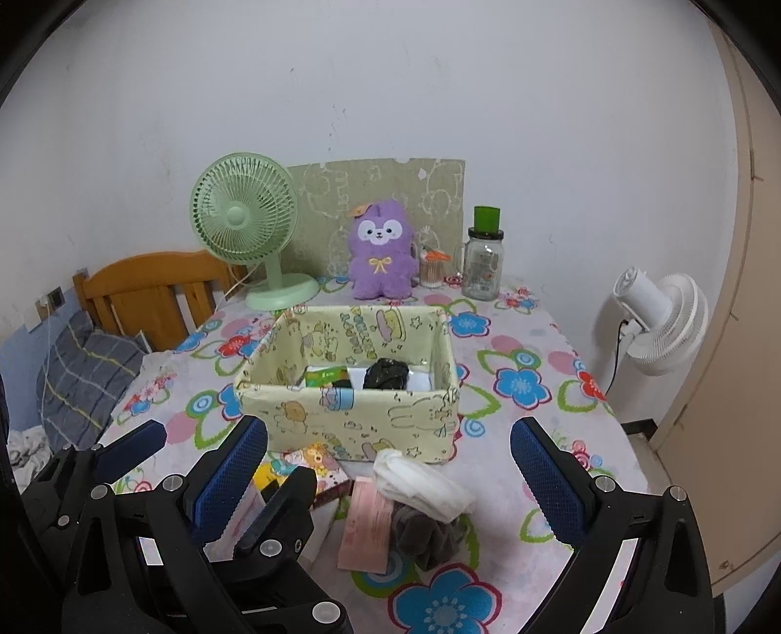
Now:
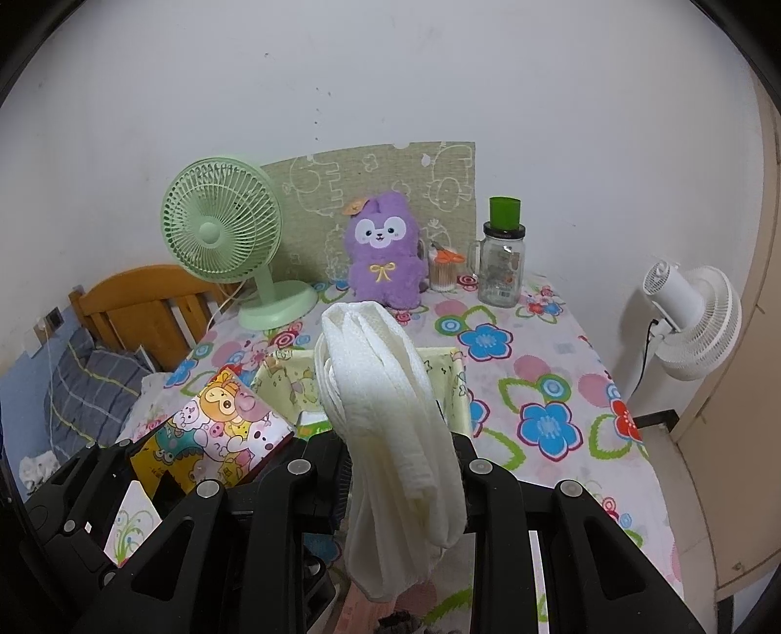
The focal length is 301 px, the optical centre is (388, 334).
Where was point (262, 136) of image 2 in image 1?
[282, 142]
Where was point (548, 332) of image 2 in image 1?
[523, 320]
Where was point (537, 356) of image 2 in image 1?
[511, 336]
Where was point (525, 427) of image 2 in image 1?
[501, 384]
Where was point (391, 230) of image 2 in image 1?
[389, 231]
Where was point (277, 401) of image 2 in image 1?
[290, 352]
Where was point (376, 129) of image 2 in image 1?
[381, 145]
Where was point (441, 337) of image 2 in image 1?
hidden
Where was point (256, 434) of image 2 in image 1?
moved
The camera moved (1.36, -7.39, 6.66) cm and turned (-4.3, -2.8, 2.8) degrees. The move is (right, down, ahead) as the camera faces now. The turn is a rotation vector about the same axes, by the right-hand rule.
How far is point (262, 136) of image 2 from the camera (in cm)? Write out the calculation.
In image 1: (282, 142)
Lens distortion: too large to triangulate
Depth ≈ 47.8 cm
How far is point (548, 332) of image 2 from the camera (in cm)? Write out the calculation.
In image 1: (523, 320)
Lens distortion: too large to triangulate
Depth ≈ 43.3 cm
